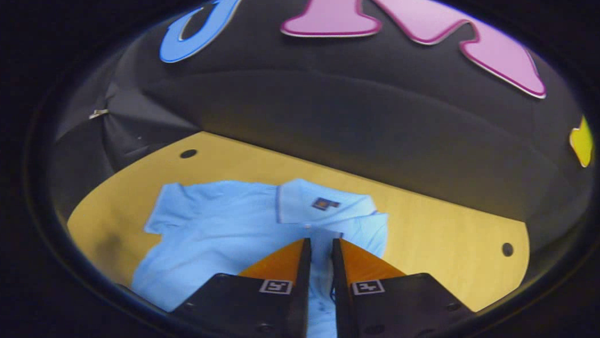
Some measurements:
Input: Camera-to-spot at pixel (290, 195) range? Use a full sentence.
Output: As far as I can tell, the spot at pixel (290, 195) is 318 mm from the camera.
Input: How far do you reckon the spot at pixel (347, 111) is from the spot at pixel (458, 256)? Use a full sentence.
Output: The Euclidean distance from the spot at pixel (347, 111) to the spot at pixel (458, 256) measures 375 mm.
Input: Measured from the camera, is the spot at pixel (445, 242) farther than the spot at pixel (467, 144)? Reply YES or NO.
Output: YES
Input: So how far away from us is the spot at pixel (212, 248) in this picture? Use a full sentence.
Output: The depth at the spot at pixel (212, 248) is 227 mm.
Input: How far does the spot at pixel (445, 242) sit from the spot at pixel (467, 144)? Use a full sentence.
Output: A string stretched from the spot at pixel (467, 144) to the spot at pixel (445, 242) would measure 212 mm.
